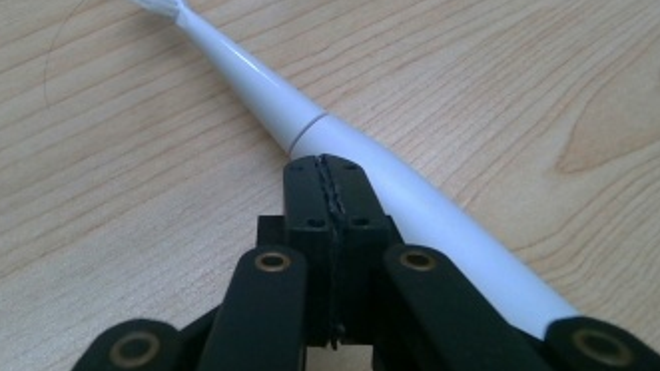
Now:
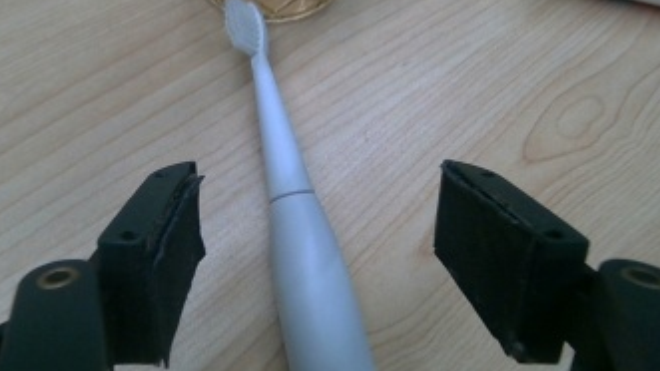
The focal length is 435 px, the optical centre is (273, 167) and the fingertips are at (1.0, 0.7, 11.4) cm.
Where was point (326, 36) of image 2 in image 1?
out of view
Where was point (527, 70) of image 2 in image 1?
[636, 16]
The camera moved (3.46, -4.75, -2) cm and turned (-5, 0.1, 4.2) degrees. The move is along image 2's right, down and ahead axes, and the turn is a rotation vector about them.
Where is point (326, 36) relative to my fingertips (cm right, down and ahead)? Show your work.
In image 1: out of view, so can't triangulate
Estimated depth ≈ 18.2 cm
Right of the camera = (x - centre x) · depth / focal length = (326 - 273) · 18.2 / 435 = 2.2 cm
Down from the camera = (y - centre y) · depth / focal length = (36 - 167) · 18.2 / 435 = -5.5 cm
Offset = (right, down, depth) - fingertips = (2.2, -5.5, 18.2) - (1.0, 0.7, 11.4) = (1.2, -6.2, 6.8) cm
Between the fingers? no
